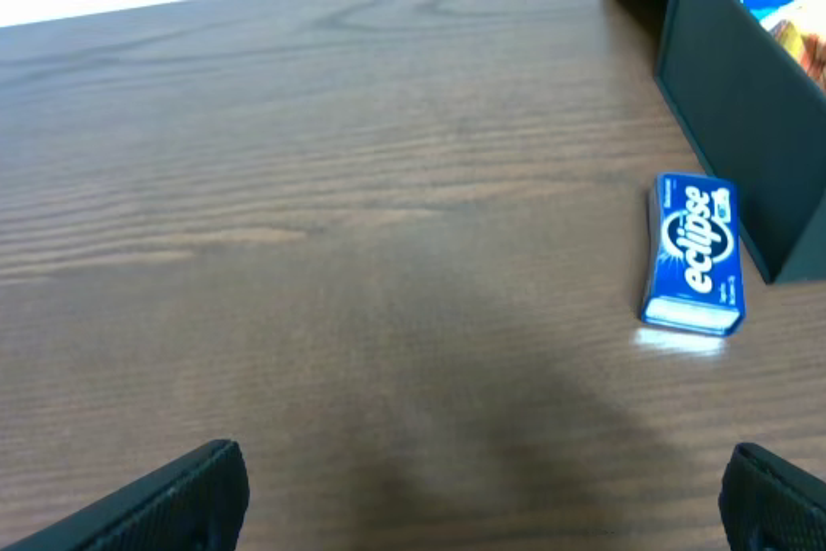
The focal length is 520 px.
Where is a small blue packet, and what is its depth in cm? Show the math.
Pixel: (696, 285)
Edge pixels: (652, 251), (739, 257)
Size in pixels = √((739 − 652)² + (257 − 251)²) = 87 px
True size ≈ 3.7 cm
Depth = focal length × true size / size in pixels = 520 × 3.7 / 87 = 22.1 cm
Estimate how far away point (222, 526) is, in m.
0.088
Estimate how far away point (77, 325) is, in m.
0.252
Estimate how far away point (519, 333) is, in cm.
23.2
